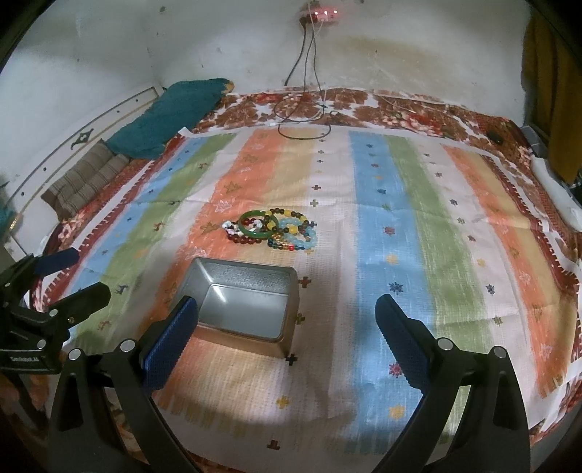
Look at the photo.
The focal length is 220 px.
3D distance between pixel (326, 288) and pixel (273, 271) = 9cm
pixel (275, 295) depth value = 30cm
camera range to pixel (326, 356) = 24cm
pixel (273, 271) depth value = 27cm
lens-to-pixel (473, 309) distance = 24cm
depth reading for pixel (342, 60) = 74cm
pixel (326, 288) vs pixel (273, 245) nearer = pixel (326, 288)
